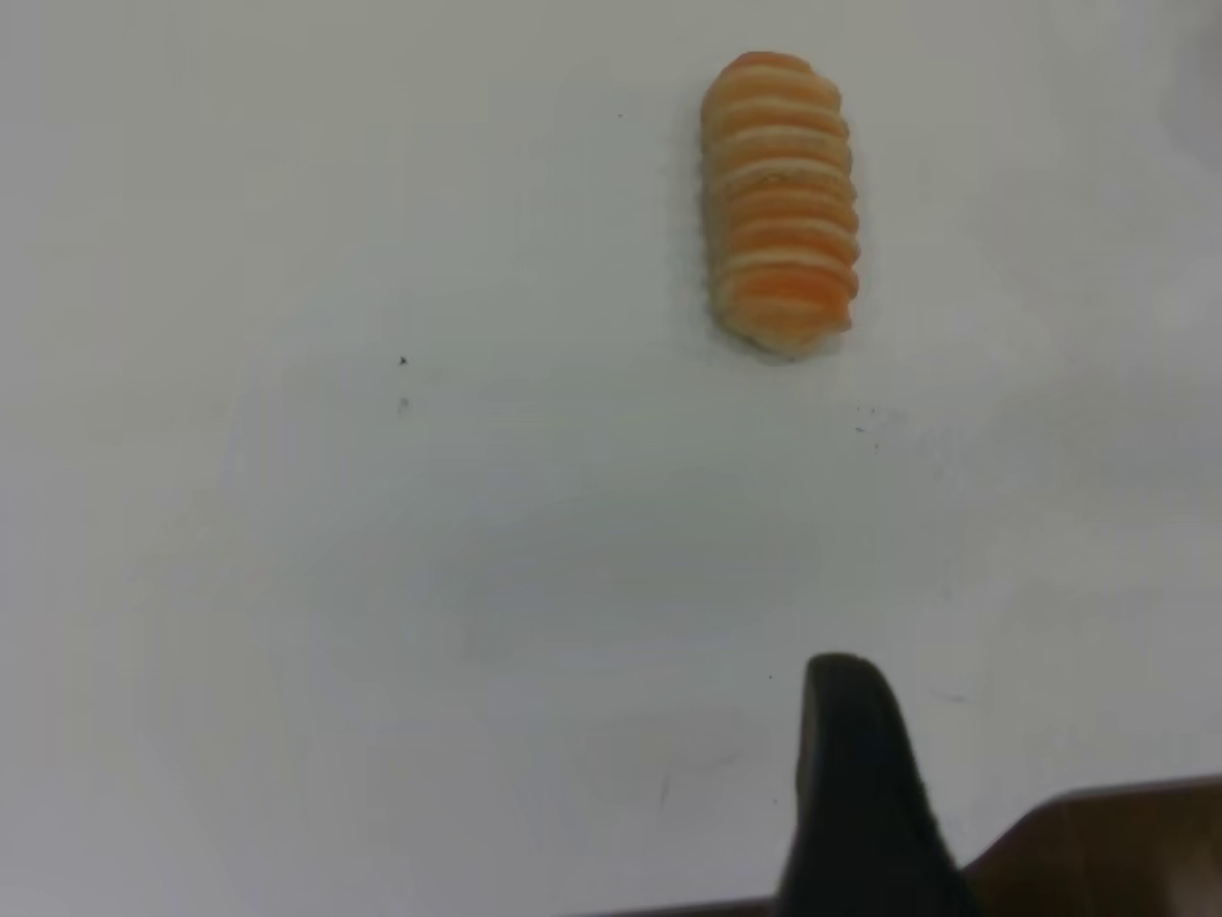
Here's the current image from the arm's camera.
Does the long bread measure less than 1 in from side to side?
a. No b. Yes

a. No

